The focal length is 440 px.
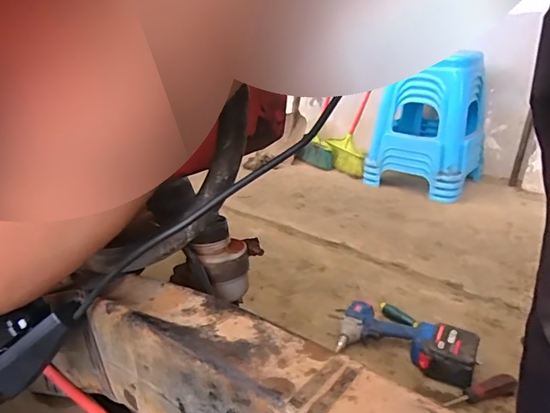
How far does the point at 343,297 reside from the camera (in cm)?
137.0

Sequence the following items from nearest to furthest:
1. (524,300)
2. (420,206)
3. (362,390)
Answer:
(362,390), (524,300), (420,206)

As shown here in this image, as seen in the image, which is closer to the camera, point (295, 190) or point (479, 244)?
point (479, 244)

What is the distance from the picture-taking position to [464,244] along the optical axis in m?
1.714

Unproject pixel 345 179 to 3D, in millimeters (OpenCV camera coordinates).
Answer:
(377, -153, 2483)

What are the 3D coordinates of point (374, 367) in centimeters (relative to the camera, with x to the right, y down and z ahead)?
(23.5, 38.8, 111.4)

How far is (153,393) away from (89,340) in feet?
0.247

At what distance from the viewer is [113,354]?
0.994 ft

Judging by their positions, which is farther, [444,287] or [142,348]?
[444,287]

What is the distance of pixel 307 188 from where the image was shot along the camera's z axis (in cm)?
226.2

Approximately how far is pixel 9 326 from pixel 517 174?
2462 millimetres

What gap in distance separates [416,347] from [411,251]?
1.931 feet

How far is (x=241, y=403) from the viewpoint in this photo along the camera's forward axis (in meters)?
0.226

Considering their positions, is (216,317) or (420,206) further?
(420,206)

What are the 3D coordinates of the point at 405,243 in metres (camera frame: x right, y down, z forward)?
(0.470, 0.135, 1.696)

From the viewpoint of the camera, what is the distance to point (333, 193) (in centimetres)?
216.7

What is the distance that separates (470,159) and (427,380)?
4.458 ft

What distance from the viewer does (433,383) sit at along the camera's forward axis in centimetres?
105.3

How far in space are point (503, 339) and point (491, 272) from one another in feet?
1.148

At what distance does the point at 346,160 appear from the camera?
2.498 meters

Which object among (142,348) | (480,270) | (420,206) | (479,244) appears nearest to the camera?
(142,348)

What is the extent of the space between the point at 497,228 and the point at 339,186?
0.706 metres

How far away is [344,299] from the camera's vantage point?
1.353 metres
